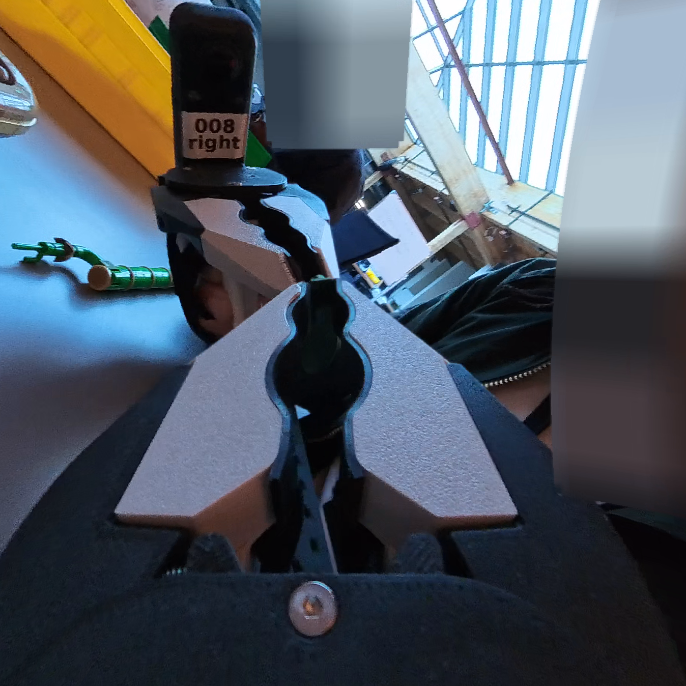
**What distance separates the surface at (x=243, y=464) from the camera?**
Roughly 7.3 cm.

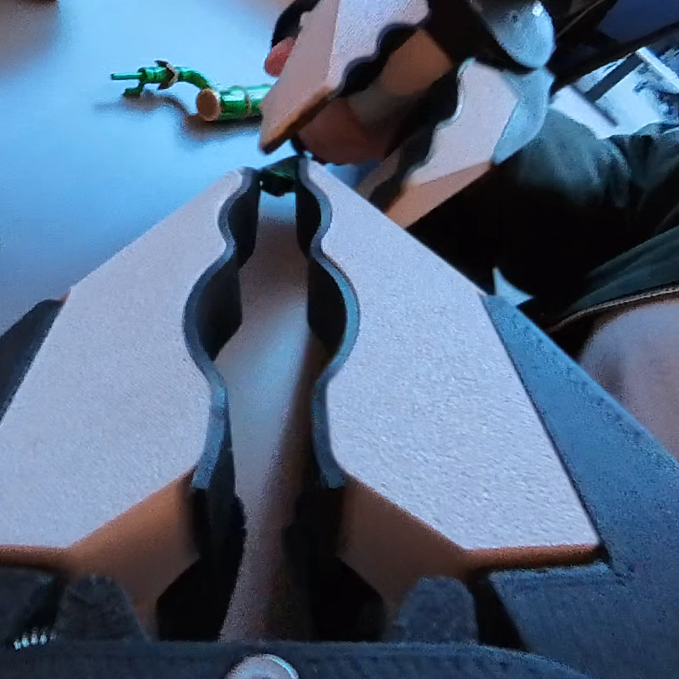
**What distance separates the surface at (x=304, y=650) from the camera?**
Roughly 5.8 cm.

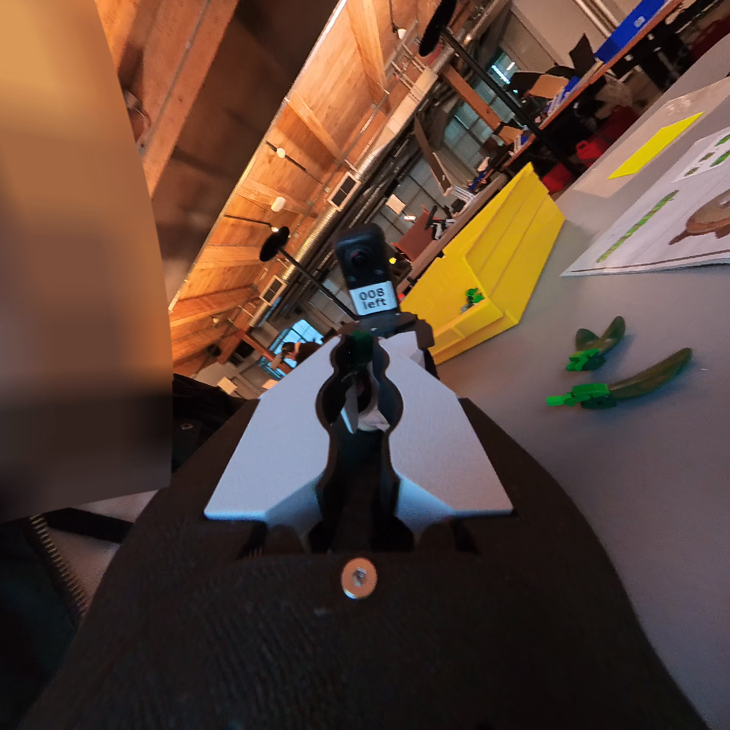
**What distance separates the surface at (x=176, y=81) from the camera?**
Roughly 240.5 cm.

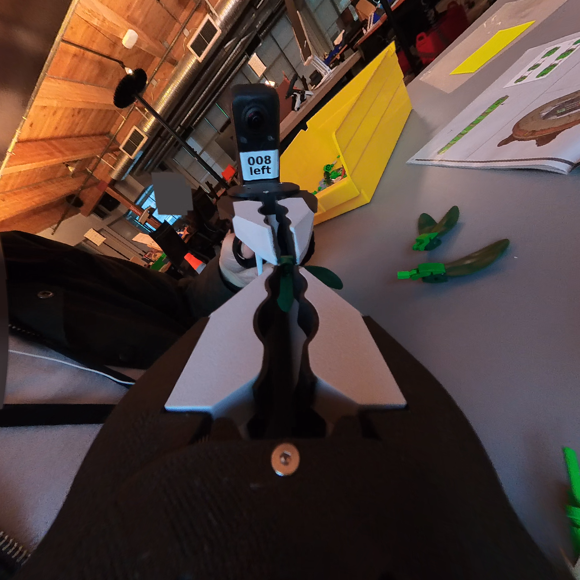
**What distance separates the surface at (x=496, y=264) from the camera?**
Roughly 16.2 cm.

